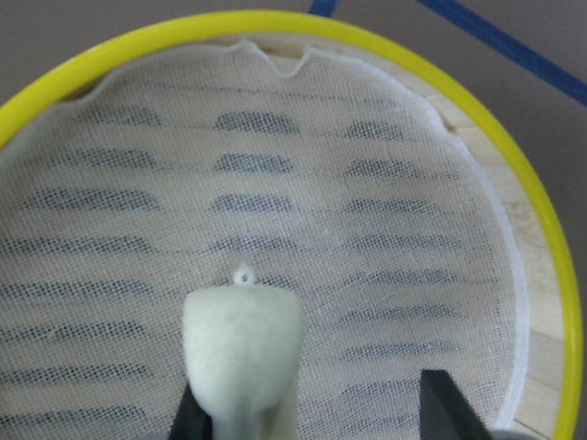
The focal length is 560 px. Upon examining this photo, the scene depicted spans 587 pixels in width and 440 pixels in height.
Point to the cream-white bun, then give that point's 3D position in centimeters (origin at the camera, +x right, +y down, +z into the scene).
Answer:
[241,356], at (-1.3, 3.4, 14.1)

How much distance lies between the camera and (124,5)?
0.201 metres

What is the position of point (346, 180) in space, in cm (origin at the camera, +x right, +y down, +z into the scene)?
(2.1, -1.5, 21.6)

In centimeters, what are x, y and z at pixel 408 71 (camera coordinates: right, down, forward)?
(4.0, -5.3, 19.7)

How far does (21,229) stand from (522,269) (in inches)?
7.30

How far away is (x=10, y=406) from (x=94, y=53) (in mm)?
117

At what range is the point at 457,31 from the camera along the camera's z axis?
249mm

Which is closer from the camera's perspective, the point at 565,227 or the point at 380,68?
the point at 380,68

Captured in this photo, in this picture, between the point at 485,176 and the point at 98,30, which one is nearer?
the point at 98,30

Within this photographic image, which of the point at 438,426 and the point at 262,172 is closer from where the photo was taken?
the point at 438,426

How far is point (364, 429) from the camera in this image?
0.225 m

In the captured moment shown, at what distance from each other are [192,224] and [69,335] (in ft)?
0.182

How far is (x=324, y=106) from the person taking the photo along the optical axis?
207 millimetres

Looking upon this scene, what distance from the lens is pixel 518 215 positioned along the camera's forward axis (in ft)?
0.704

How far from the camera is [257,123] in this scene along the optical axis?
0.664ft

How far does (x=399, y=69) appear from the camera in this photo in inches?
7.79

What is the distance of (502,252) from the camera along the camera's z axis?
229 mm

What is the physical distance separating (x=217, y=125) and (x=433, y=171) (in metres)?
0.088
